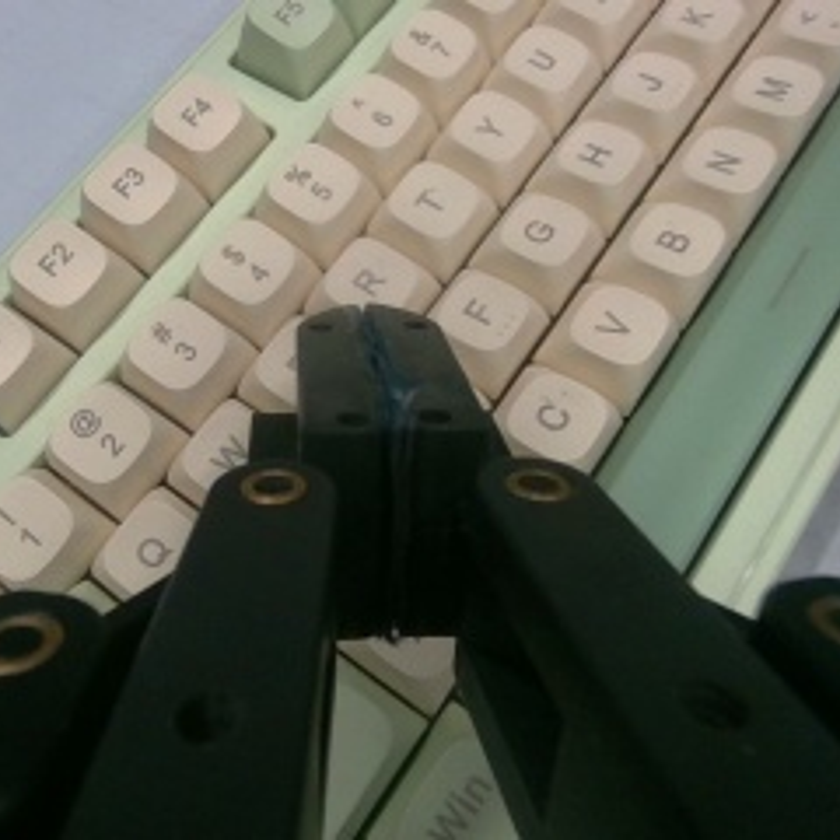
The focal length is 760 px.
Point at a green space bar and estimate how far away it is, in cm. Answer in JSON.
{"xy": [670, 474], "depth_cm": 11.2}
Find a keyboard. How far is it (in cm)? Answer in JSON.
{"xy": [659, 187], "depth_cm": 13.2}
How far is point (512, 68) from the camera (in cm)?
14.1
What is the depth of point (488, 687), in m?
0.079
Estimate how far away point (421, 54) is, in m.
0.142
